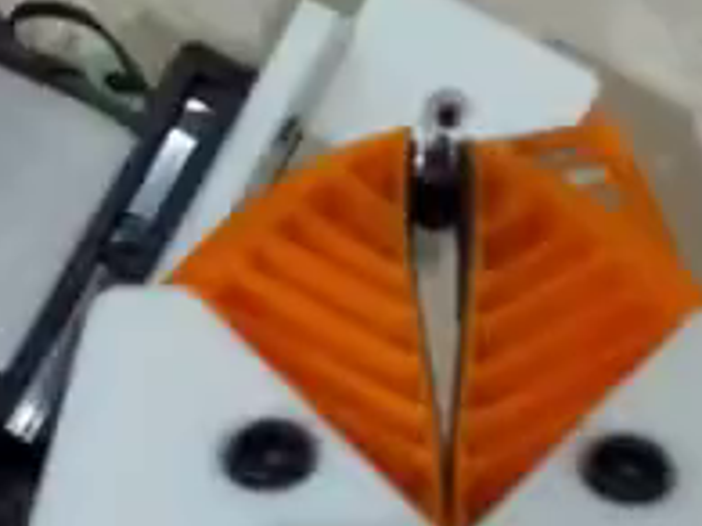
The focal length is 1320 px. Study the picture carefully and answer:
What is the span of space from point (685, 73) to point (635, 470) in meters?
0.309

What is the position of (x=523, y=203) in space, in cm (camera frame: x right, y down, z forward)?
(2.3, -0.8, 17.5)

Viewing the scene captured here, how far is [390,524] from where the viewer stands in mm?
132

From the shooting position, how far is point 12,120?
252mm

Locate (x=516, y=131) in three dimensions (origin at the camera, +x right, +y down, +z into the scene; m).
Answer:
(0.034, -0.027, 0.269)

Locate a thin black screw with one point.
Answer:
(437, 171)

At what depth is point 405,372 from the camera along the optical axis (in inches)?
6.21

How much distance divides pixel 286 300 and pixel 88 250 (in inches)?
4.56

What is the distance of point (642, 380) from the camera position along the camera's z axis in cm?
15.2

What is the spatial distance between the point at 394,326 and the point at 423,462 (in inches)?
0.91

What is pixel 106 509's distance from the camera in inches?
5.42

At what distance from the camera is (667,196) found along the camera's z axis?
431mm

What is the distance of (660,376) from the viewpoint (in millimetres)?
152

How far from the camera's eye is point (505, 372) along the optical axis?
159mm

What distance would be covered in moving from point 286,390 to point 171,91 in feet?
0.435
